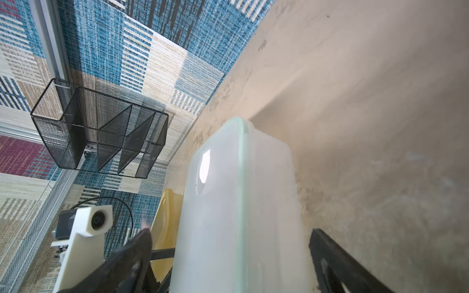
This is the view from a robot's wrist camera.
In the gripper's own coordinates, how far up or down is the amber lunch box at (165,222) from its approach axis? 16.2cm down
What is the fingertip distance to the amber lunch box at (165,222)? 24.9cm
